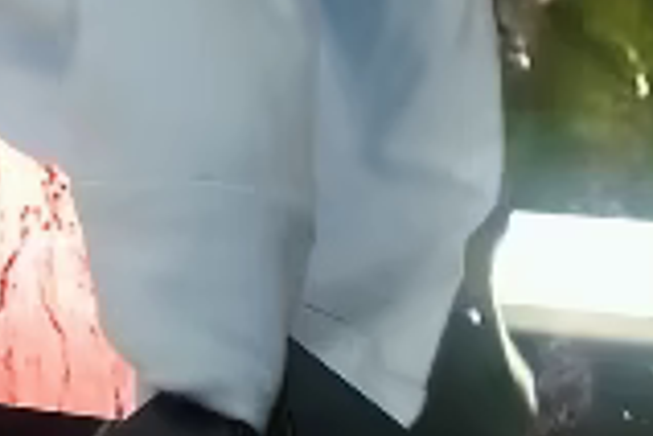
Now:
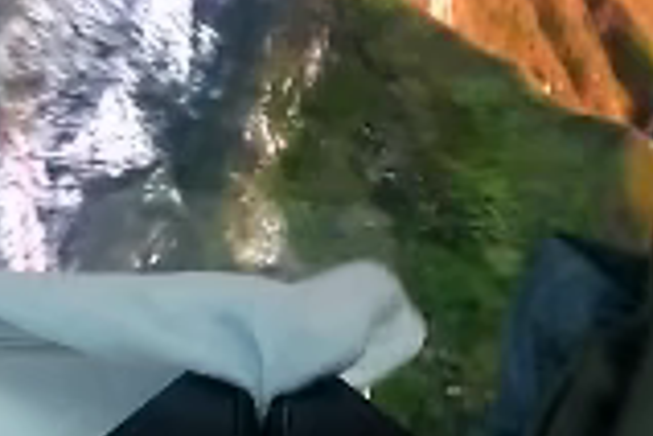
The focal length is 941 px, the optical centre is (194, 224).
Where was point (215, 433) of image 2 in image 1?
on the gripper
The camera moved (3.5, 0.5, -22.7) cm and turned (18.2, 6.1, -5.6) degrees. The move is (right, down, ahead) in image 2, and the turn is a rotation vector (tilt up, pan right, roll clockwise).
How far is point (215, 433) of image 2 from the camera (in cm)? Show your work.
Same point in image 1: it moves with the camera, so can't triangulate
Depth ≈ 12.2 cm
